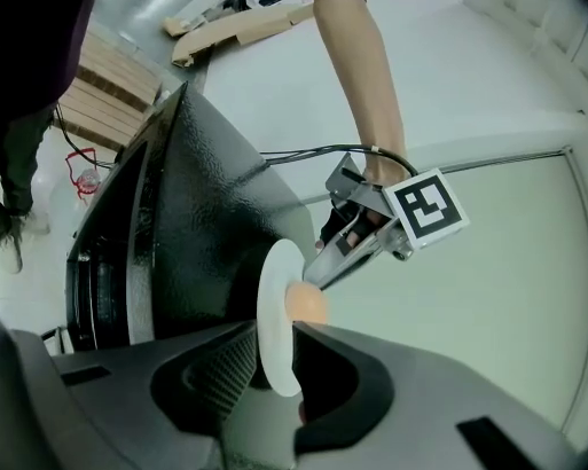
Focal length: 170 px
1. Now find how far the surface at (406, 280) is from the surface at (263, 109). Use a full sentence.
A string stretched from the surface at (263, 109) to the surface at (406, 280) would measure 96.8 centimetres.
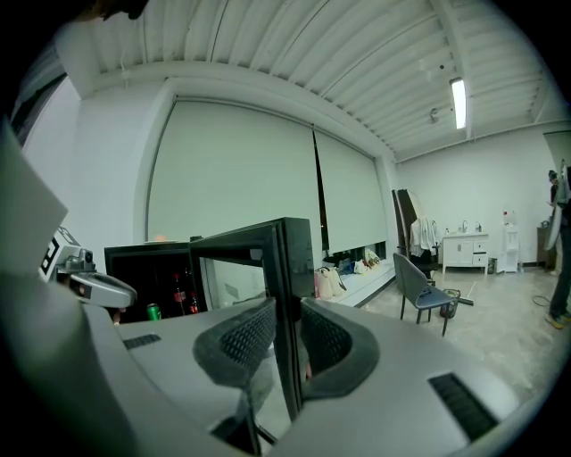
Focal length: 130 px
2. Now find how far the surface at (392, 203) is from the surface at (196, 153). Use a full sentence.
A string stretched from the surface at (196, 153) to the surface at (392, 203) would measure 323.6 centimetres.
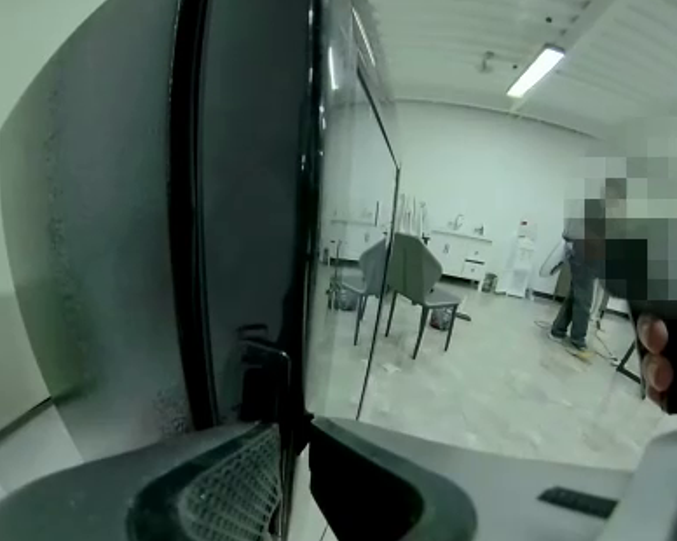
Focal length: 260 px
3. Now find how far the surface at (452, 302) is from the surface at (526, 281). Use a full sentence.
A string stretched from the surface at (526, 281) to the surface at (452, 302) would measure 300.5 centimetres.
